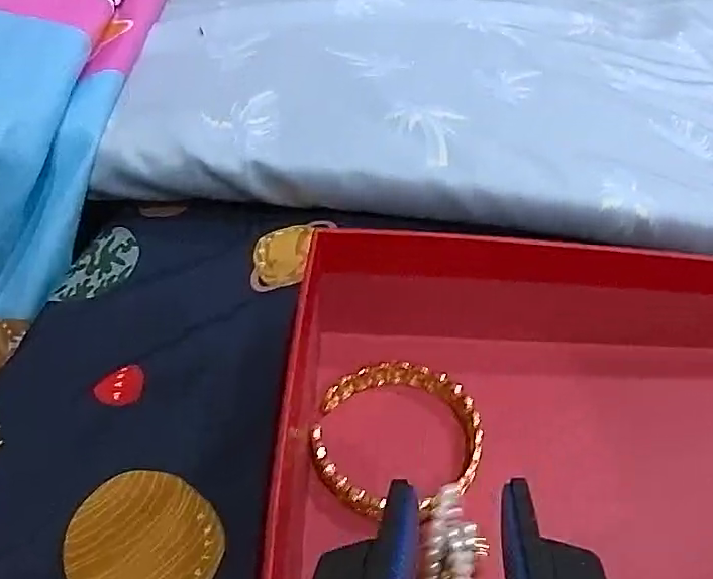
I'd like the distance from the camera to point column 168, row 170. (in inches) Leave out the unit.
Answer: 10.8
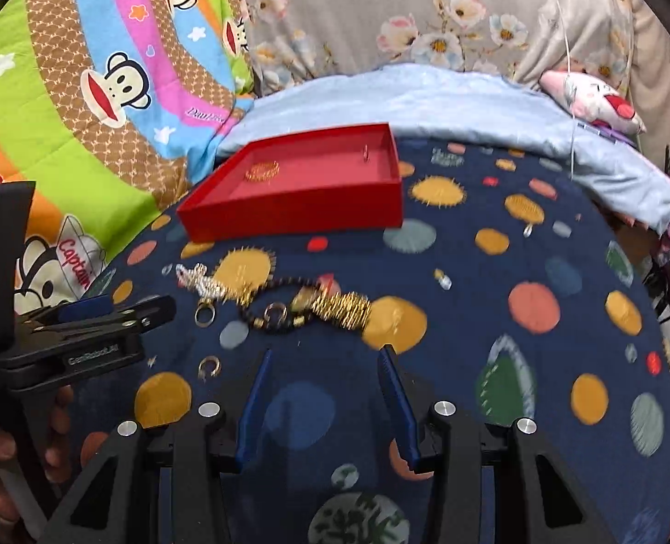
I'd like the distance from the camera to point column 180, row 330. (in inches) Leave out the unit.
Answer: 8.5
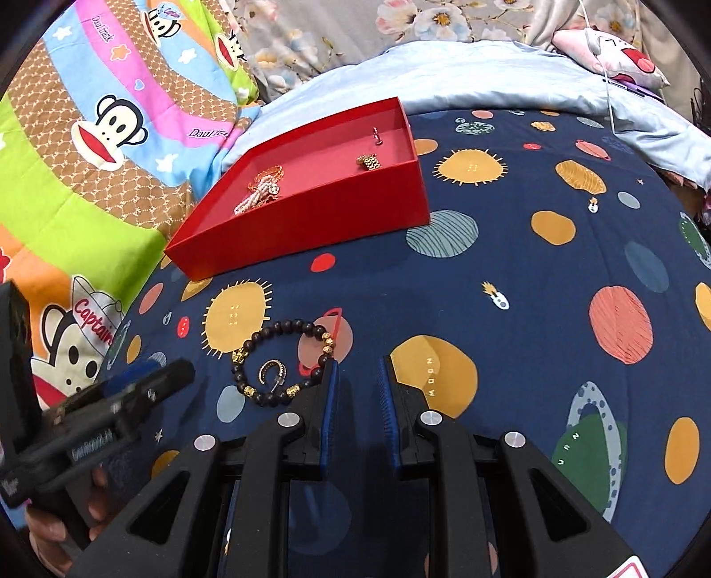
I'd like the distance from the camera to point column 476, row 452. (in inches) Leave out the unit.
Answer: 2.6
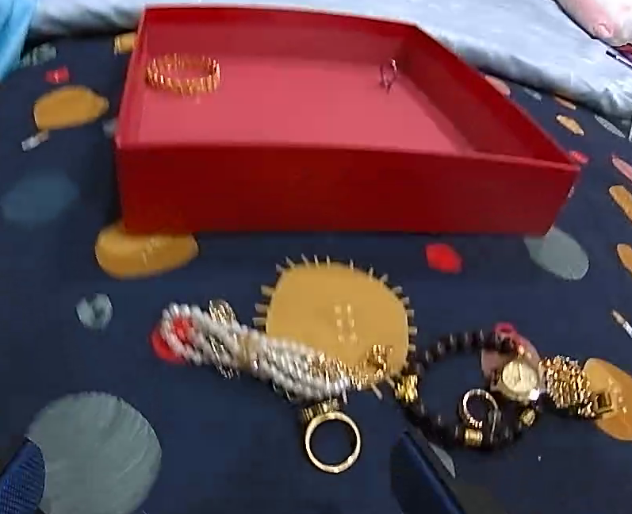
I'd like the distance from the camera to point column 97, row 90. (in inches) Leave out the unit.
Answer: 12.6
